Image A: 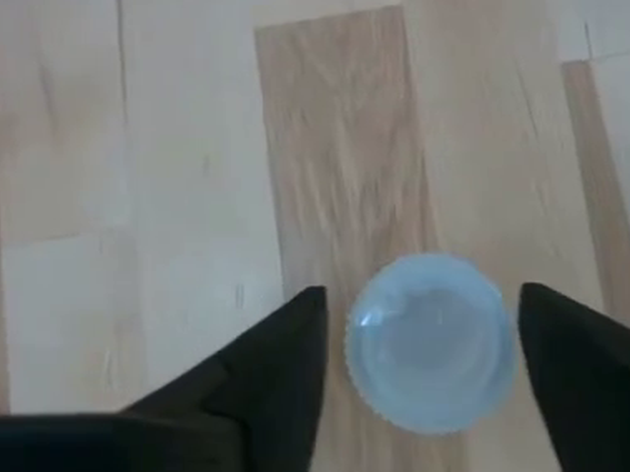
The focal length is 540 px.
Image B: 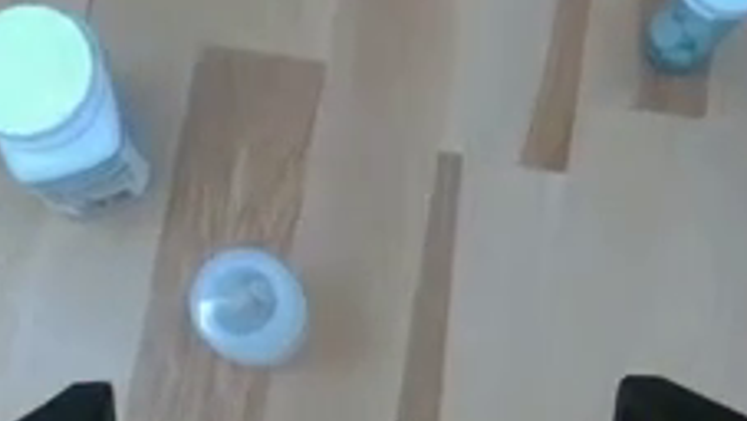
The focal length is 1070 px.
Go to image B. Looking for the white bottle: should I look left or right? left
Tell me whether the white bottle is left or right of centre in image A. right
